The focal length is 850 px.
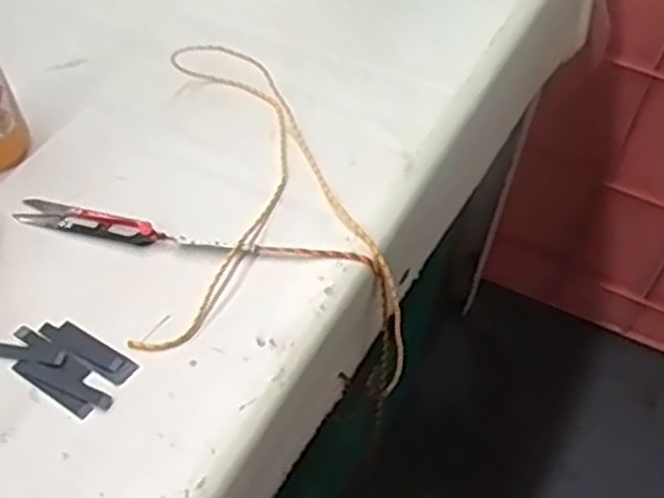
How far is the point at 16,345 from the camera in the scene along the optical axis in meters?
0.534

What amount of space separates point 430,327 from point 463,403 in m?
0.141

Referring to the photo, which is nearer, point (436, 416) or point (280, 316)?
point (280, 316)

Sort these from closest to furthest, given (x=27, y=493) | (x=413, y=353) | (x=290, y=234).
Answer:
(x=27, y=493)
(x=290, y=234)
(x=413, y=353)

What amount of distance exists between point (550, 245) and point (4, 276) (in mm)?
1019

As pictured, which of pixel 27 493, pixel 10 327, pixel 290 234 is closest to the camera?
pixel 27 493

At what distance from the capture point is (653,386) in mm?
1495

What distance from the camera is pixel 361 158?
65.4 cm

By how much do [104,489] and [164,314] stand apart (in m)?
0.123

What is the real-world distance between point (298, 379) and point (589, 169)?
88.1cm

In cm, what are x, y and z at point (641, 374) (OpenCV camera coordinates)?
(53.5, 21.7, 149.0)

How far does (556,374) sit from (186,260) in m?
1.041

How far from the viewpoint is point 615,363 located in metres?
1.487

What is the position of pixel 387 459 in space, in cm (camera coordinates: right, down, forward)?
(9.0, 34.3, 138.9)

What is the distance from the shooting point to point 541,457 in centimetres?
143.2

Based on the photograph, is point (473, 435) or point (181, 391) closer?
point (181, 391)

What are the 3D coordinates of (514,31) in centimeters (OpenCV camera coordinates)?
(16.9, -20.2, 79.5)

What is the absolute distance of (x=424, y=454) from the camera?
55.16 inches

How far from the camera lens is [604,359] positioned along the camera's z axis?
1.486 m

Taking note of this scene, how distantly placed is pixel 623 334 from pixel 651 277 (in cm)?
15.2

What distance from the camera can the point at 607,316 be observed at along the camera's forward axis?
4.805ft

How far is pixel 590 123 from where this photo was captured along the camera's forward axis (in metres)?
1.234

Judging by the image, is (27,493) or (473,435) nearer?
(27,493)
